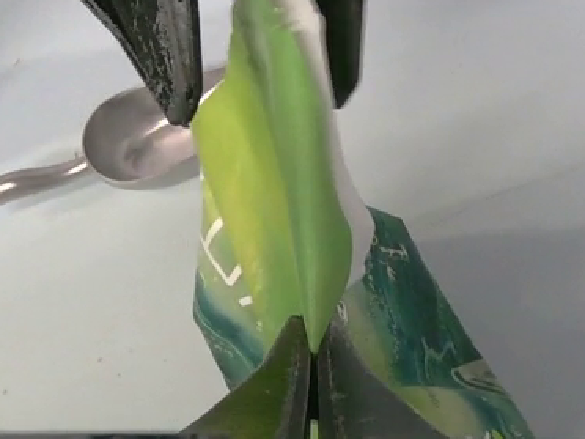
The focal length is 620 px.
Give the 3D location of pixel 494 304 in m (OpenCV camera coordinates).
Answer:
(0.129, 0.054, 0.385)

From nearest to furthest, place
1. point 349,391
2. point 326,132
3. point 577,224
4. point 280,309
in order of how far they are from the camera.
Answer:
point 349,391 → point 326,132 → point 280,309 → point 577,224

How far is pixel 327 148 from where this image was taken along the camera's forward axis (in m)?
0.133

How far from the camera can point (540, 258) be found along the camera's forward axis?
0.390 m

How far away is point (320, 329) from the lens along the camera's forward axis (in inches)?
4.88

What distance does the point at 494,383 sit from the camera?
314mm

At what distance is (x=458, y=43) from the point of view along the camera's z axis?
467 mm

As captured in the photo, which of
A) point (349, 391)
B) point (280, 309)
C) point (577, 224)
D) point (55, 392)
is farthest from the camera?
point (55, 392)

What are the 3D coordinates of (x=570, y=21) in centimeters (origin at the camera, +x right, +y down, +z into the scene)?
(20.5, -14.6, 45.3)

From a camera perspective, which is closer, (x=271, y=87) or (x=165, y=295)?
(x=271, y=87)

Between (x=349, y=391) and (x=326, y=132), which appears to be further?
(x=326, y=132)

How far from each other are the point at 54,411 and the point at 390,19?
1.262 feet

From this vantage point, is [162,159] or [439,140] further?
[162,159]

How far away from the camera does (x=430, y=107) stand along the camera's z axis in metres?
0.451

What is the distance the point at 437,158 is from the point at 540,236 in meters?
0.089

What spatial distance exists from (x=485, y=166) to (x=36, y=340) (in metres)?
0.345

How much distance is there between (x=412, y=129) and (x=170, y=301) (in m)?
0.213

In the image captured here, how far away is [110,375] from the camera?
42.7 cm

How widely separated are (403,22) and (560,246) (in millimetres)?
214

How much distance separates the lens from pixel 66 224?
19.12 inches

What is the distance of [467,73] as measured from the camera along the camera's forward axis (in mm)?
455

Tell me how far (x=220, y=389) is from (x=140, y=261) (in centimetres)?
11.6

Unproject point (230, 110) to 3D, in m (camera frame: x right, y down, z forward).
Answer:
(-0.017, -0.030, 0.178)
